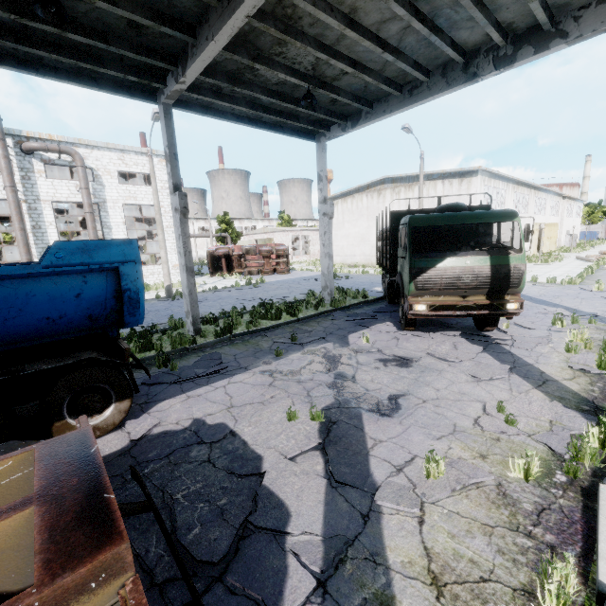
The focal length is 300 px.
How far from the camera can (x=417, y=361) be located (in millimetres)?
7641

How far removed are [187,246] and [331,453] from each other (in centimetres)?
840

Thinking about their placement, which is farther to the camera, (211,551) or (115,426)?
(115,426)

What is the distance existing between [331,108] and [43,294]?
11672 millimetres

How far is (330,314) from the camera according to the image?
1291 centimetres

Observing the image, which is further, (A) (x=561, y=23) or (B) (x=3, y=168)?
(B) (x=3, y=168)

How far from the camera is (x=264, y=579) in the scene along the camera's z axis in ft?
9.19

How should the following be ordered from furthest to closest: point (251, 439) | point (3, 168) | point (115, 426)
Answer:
point (3, 168), point (115, 426), point (251, 439)

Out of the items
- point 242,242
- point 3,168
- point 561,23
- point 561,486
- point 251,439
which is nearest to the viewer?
point 561,486

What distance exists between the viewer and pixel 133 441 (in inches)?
197

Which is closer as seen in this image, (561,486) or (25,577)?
(25,577)

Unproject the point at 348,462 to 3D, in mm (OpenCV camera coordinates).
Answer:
(639, 2219, 4215)

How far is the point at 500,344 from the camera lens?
335 inches

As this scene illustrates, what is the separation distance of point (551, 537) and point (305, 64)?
1153 cm

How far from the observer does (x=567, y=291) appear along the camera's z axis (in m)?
15.3

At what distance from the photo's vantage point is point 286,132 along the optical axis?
43.2ft

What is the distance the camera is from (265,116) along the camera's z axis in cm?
1205

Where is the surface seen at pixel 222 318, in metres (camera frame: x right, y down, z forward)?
(-3.51, 0.68, 13.13)

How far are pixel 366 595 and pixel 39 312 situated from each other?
18.0 feet

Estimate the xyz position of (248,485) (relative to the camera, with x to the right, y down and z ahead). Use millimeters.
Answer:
(-712, 2385, 3965)

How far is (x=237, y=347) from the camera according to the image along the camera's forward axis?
9.41 meters

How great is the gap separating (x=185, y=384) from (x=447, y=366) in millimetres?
6171

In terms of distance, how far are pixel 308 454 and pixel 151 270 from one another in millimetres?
26346
